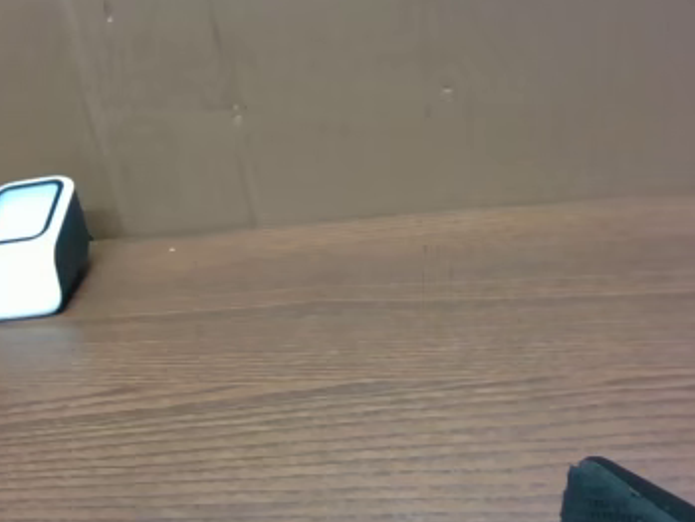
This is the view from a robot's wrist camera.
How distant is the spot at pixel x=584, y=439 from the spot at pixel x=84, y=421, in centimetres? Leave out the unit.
29.4
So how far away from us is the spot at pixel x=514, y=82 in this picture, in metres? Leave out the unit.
0.572
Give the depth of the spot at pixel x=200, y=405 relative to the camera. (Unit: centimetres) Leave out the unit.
40.5
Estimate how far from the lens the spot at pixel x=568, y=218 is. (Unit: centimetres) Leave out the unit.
58.4
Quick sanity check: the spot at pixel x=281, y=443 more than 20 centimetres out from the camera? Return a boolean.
True
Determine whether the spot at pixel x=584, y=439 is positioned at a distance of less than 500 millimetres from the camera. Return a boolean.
True
